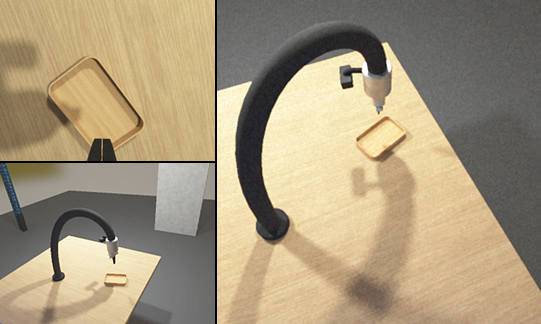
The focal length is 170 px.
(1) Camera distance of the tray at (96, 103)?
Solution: 283 mm
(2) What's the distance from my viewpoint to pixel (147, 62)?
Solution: 279 mm
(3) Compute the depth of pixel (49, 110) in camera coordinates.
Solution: 283 mm
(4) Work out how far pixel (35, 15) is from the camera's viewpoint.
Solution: 258 mm
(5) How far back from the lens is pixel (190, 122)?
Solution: 300 mm
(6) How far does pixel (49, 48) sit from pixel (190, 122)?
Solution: 269 mm
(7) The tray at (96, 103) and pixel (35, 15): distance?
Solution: 171 mm
